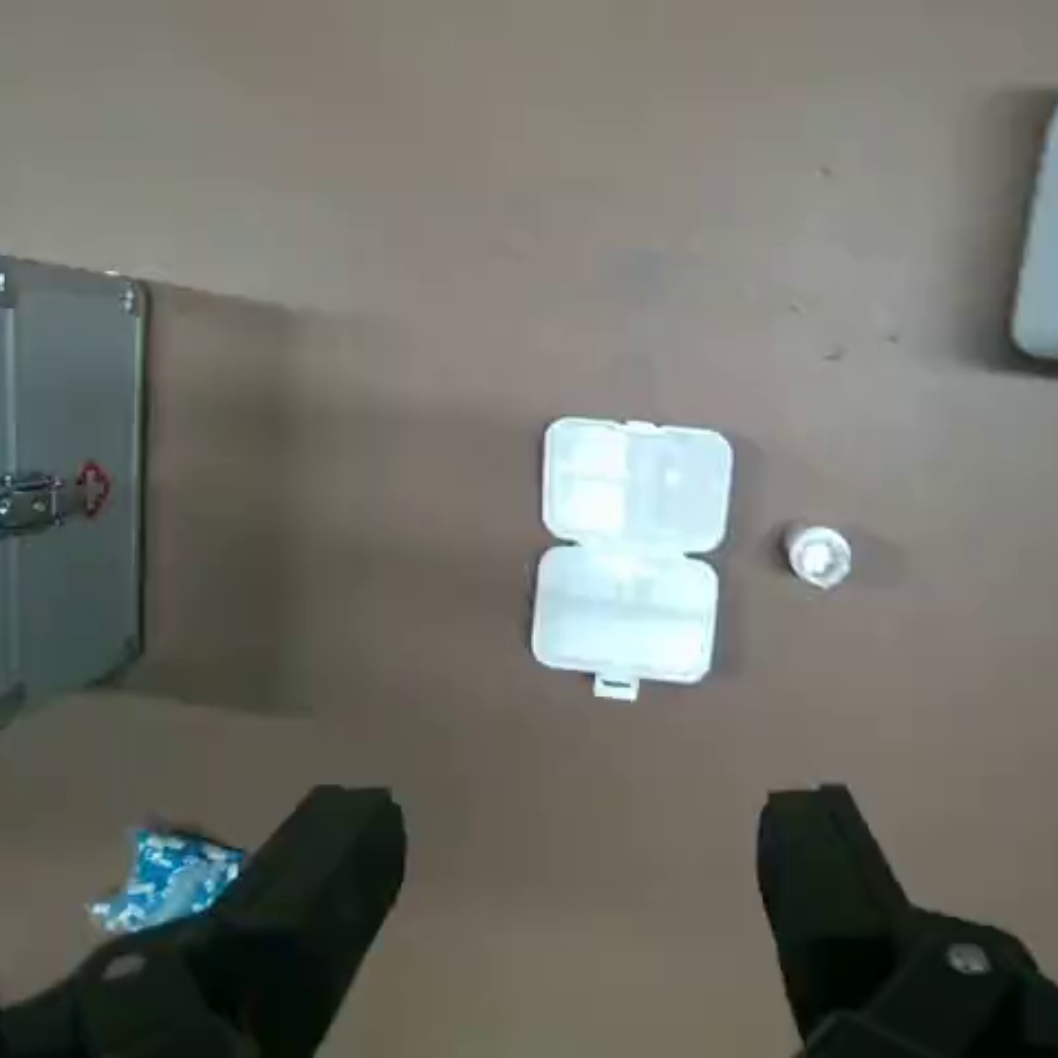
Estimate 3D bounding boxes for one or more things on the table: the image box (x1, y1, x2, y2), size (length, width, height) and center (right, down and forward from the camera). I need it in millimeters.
- small white cap: [785, 527, 851, 589]; [34, 30, 44]; [167, 14, 487] mm
- open white plastic case: [531, 419, 732, 701]; [160, 110, 27]; [61, 17, 517] mm

